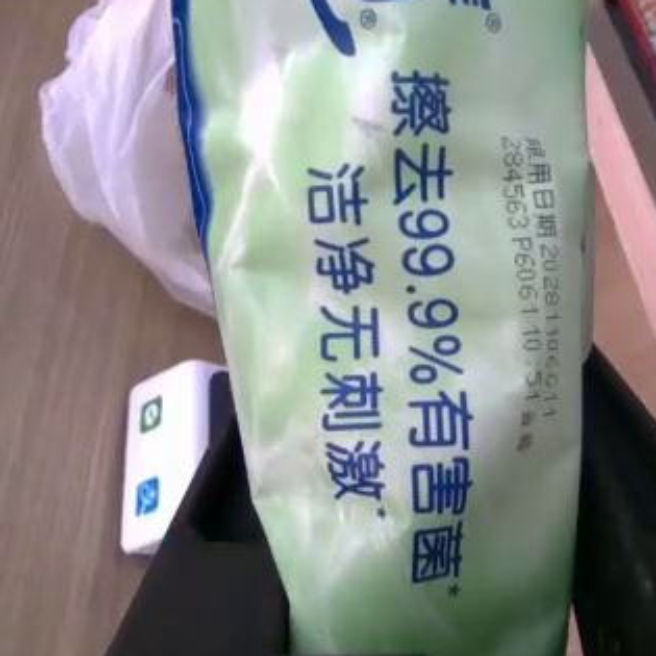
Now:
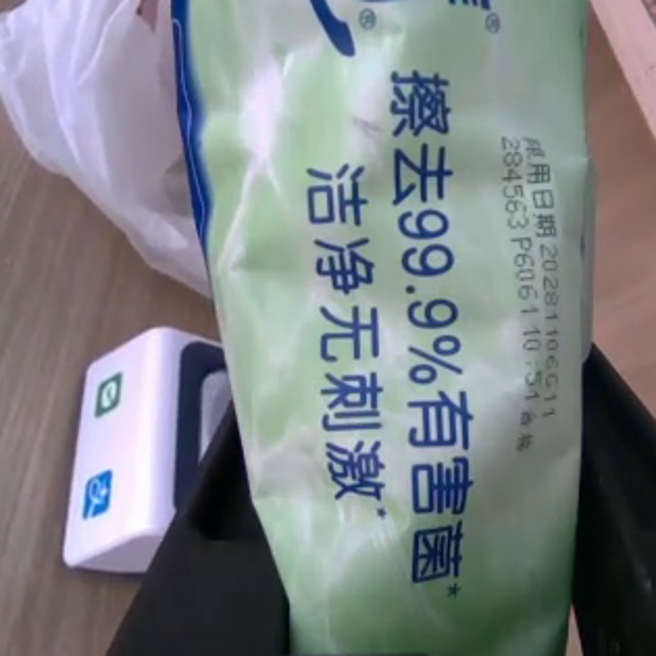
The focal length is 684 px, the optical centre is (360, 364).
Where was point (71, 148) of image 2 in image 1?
[111, 208]
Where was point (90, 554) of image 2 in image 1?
[144, 544]
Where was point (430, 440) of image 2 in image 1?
moved
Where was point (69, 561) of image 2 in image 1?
[127, 549]
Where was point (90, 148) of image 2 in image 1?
[128, 208]
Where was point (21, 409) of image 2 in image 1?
[82, 429]
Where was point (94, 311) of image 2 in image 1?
[132, 342]
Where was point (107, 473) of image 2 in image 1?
[154, 479]
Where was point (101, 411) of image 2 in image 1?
[145, 428]
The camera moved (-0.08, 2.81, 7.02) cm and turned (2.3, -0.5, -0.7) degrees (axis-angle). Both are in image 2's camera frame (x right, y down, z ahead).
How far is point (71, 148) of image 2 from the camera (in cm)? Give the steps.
Match in image 1: (111, 208)
Lens distortion: small
Without the rotation = (111, 208) rotated by (-2.3, 0.5, 0.7) degrees = (122, 234)
Disparity in y = 234 - 148 = 86 px
Pixels from centre = 234 - 364 = -130 px
Depth = (focal length * move down - pixels from centre * move ahead) / disparity = (684 * 2.81 - (-130) * 7.02) / 86 = (1922.04 - (-912.6)) / 86 = 2834.64 / 86 = 33.0 cm
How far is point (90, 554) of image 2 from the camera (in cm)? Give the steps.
Match in image 1: (144, 544)
Lens distortion: small
Without the rotation = (144, 544) rotated by (-2.3, 0.5, 0.7) degrees = (146, 570)
Disparity in x = 146 - 90 = 56 px
Pixels from centre = 146 - 360 = -214 px
Depth = (focal length * move right - pixels from centre * move ahead) / disparity = (684 * (-0.08) - (-214) * 7.02) / 56 = (-54.72 - (-1502.28)) / 56 = 1447.56 / 56 = 25.8 cm
